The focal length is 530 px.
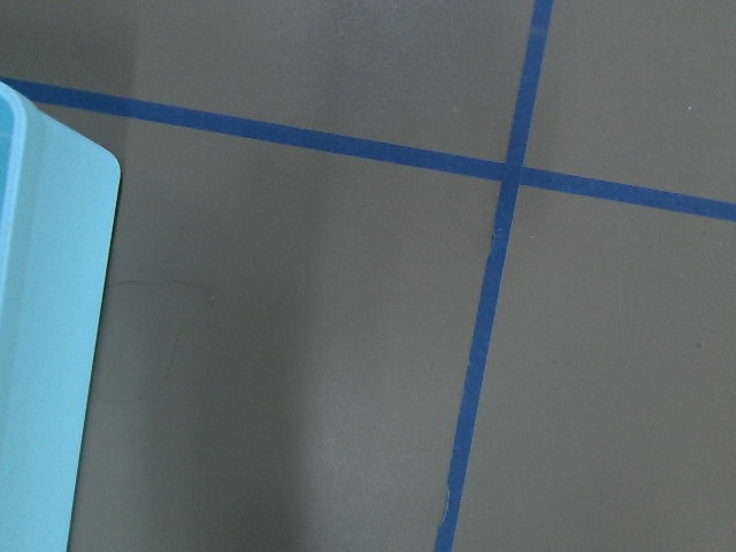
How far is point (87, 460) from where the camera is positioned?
30.8cm

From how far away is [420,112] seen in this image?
11.89 inches

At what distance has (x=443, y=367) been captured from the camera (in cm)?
31.4

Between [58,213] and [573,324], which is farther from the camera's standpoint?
[573,324]

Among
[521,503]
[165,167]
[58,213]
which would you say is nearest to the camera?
[58,213]

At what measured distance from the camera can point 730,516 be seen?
33.0cm

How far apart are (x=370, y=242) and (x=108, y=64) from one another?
6.88 inches

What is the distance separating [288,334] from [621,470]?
22.0 centimetres

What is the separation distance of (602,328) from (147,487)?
0.285 metres

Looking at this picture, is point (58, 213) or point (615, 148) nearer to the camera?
point (58, 213)

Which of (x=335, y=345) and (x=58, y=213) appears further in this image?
(x=335, y=345)

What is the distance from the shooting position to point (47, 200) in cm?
22.1

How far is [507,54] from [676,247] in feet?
0.497

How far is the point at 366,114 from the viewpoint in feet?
0.986

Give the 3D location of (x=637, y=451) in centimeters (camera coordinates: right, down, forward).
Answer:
(16.5, 10.8, 32.4)

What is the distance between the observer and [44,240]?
22.3 centimetres

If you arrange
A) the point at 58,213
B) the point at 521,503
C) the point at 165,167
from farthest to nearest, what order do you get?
the point at 521,503 → the point at 165,167 → the point at 58,213

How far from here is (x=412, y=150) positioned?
0.995 ft

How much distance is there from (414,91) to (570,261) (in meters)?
0.134

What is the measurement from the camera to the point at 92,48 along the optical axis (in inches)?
11.46

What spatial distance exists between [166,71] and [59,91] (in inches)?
2.35

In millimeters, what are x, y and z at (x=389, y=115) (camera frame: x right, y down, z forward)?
(12, -90, 301)

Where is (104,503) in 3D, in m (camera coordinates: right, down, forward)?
(-0.155, 0.135, 0.311)
